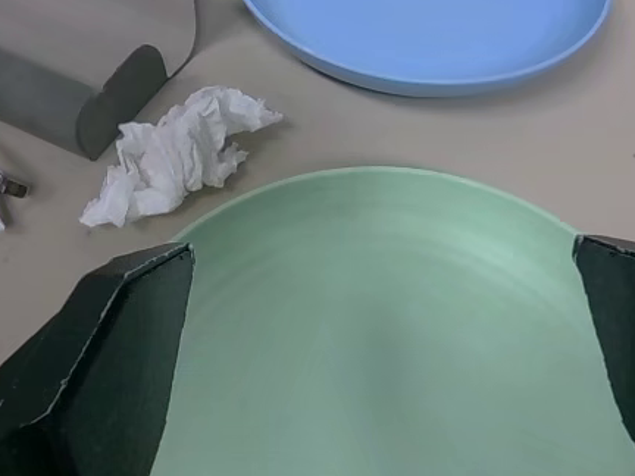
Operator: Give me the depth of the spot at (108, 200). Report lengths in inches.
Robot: 8.8 in.
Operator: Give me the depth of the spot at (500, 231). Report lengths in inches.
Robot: 8.3 in.
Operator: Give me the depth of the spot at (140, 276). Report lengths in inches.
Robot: 3.1 in.
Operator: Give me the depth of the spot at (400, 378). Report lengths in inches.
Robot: 7.6 in.
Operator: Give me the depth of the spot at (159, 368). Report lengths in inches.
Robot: 3.4 in.
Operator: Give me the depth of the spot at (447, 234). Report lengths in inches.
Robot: 8.4 in.
